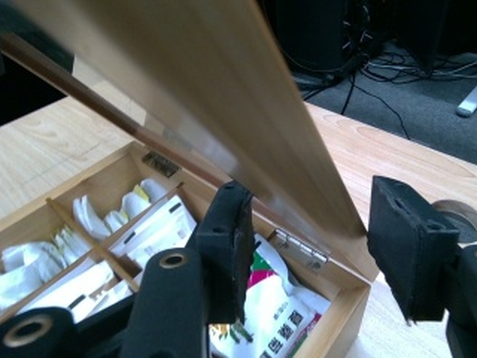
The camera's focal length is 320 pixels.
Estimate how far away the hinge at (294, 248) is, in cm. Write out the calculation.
Physical span ~ 3.4 cm
Edges: (275, 236), (322, 265)
Span in pixels = sqrt((322 - 275)**2 + (265 - 236)**2) = 55 px
Distance from the camera = focal length * physical span / span in pixels = 320 * 3.4 / 55 = 19.8 cm
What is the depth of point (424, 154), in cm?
35.5
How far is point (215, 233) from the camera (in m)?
0.071
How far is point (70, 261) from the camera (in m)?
0.223
